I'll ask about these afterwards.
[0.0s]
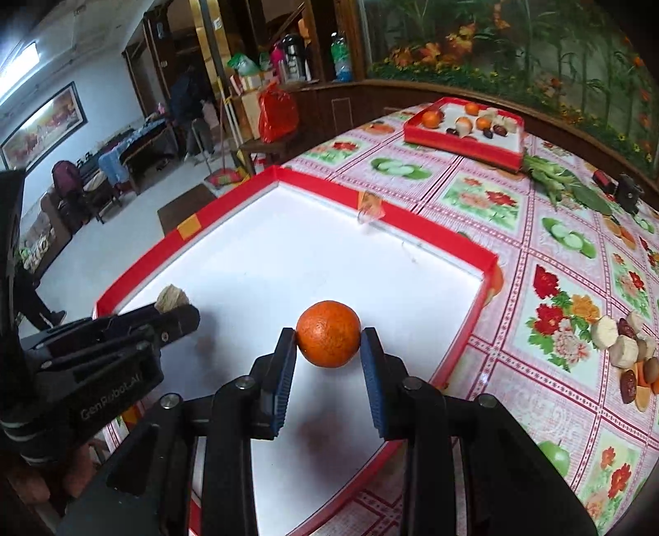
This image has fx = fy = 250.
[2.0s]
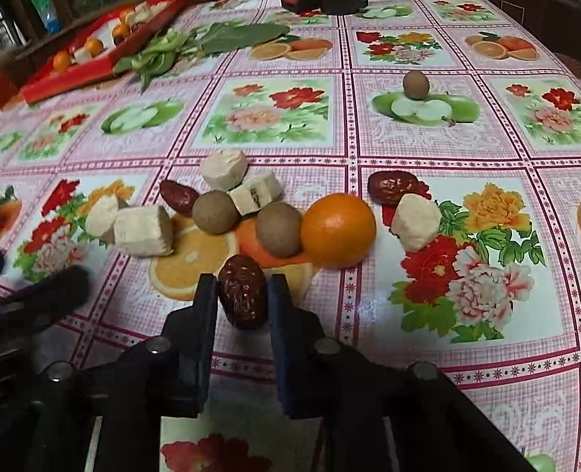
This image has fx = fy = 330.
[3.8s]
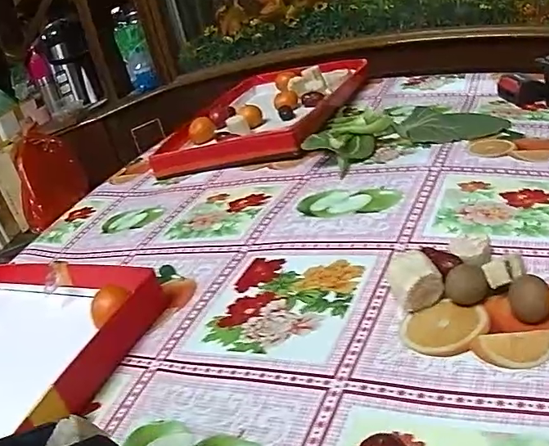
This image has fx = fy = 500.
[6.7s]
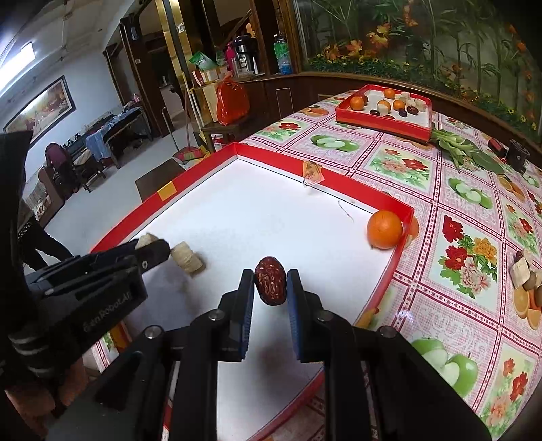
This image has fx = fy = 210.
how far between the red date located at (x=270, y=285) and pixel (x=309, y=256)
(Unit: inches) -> Looks like 2.5 inches.
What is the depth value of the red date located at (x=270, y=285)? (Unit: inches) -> Estimated at 4.4 inches.
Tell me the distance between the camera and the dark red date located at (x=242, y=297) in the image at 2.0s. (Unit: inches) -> 4.3 inches.
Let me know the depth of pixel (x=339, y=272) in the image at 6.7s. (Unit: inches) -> Its depth is about 6.0 inches.
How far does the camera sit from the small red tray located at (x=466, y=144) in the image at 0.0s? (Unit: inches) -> Around 11.2 inches.
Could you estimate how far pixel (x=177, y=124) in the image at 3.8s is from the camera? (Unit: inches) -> I'd say 61.1 inches.
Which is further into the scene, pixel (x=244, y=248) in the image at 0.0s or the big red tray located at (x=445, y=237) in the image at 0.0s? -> It would be pixel (x=244, y=248) in the image at 0.0s.
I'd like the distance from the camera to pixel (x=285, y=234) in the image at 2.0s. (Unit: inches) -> The camera is 5.3 inches from pixel (x=285, y=234) in the image at 2.0s.
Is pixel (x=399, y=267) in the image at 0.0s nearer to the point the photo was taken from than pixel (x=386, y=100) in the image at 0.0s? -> Yes
